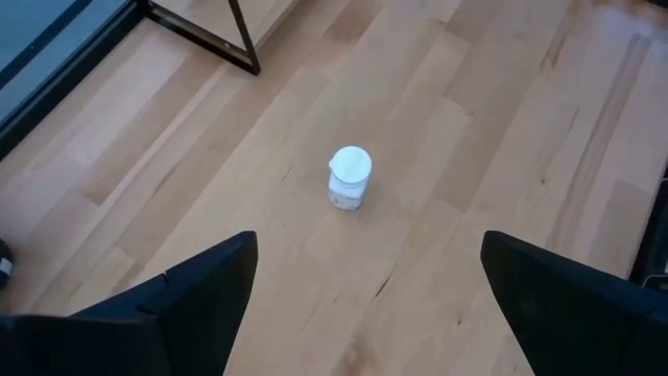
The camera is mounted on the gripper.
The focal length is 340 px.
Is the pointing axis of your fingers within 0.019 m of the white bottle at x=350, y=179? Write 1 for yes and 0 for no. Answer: 0
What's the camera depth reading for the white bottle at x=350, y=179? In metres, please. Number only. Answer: 0.325
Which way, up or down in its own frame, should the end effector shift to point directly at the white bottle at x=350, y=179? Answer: down
